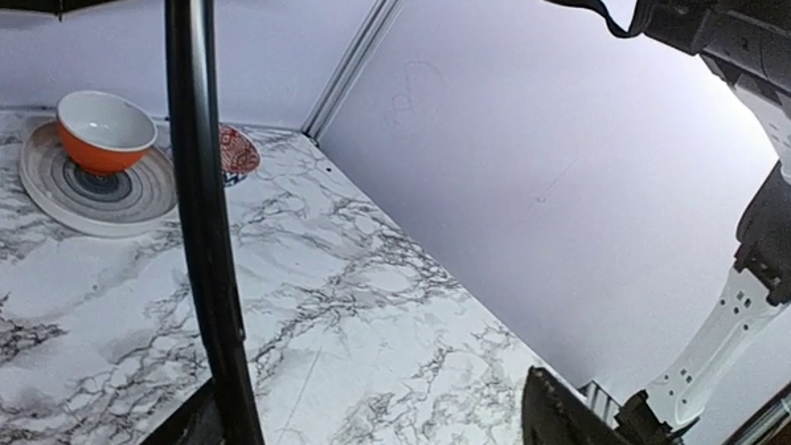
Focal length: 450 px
[request] The shaft at (203, 167) would fall on which page of a book spread, left or right, if the image is printed mirrored?
[reply] Right
[request] With sorted(objs, key=lambda o: -o.x), would the shaft at (203, 167) appear after or before a detection at the image's centre column?
[reply] After
[request] If air were blown at the grey plate at (90, 201) from the outside inward toward the photo's middle, which way would the grey plate at (90, 201) be pushed, right or left?
[reply] Right
